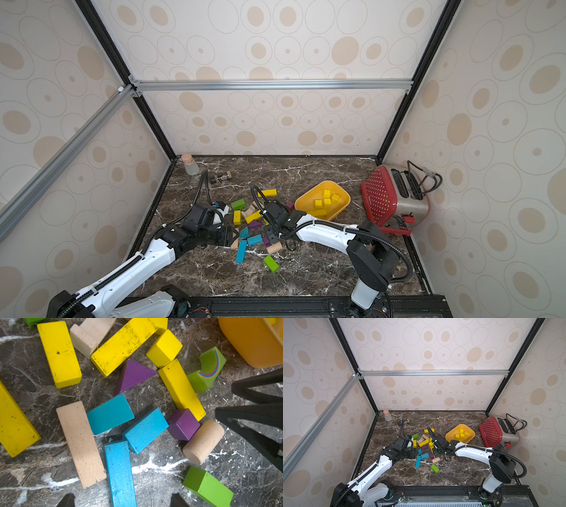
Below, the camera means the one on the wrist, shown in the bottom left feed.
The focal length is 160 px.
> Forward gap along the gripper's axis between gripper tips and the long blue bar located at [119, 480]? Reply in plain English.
Looking down the gripper's axis, the fingertips are behind the long blue bar located at [119, 480] by 7.1 cm.
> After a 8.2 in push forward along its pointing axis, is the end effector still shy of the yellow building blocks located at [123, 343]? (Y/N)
N.
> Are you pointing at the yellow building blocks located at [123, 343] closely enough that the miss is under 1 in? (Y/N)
N.
